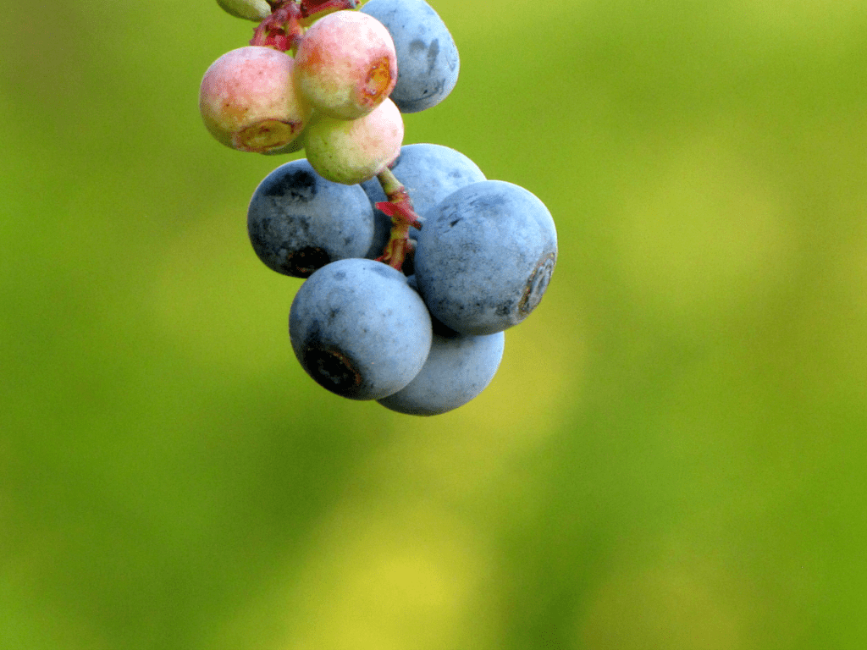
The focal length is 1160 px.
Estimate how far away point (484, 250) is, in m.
0.11
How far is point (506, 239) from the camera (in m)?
0.11
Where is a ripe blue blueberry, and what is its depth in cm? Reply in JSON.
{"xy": [485, 256], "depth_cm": 10.8}
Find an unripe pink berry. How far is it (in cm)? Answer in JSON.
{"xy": [252, 100], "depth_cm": 9.8}
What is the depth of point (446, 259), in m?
0.11
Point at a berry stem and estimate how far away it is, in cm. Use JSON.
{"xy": [397, 219], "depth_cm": 11.3}
